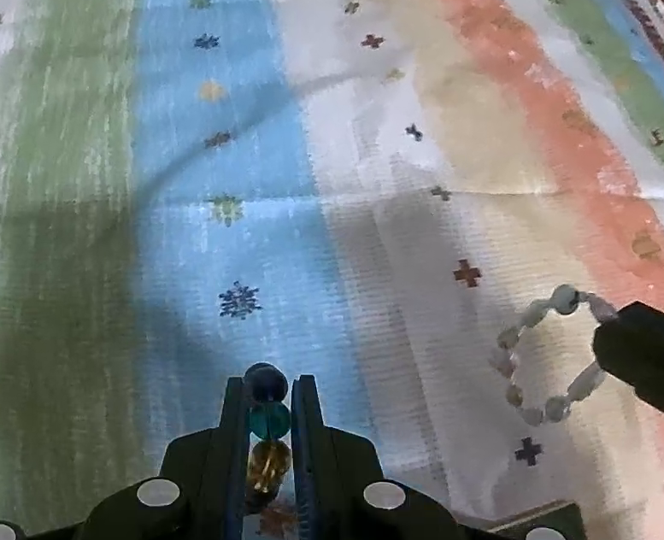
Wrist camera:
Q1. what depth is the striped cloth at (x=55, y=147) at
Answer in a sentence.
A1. The camera is 30.4 cm from the striped cloth at (x=55, y=147).

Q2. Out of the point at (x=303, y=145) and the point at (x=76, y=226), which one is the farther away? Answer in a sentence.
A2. That would be the point at (x=303, y=145).

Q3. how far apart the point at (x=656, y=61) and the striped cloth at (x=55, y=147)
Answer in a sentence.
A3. It's about 74.8 cm.

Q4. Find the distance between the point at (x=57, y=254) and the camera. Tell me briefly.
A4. Around 26.9 cm.

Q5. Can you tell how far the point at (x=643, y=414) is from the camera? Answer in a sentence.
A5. It's 30.2 cm away.

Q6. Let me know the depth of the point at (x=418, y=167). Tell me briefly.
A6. Somewhere near 35.8 cm.

